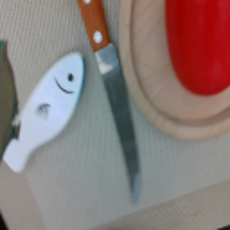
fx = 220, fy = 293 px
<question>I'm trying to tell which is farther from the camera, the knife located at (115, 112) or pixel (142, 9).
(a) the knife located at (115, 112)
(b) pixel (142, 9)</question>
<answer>(a)</answer>
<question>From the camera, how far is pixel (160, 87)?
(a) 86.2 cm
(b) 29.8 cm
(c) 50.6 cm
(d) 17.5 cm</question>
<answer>(d)</answer>
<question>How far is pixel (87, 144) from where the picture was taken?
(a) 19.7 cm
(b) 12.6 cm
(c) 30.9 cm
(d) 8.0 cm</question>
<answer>(a)</answer>
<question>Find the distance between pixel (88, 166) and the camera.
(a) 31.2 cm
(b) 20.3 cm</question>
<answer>(b)</answer>
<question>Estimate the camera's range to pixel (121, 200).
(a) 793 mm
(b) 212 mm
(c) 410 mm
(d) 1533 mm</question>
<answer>(b)</answer>
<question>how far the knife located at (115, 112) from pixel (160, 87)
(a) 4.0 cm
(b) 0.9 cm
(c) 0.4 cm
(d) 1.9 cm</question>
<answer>(a)</answer>
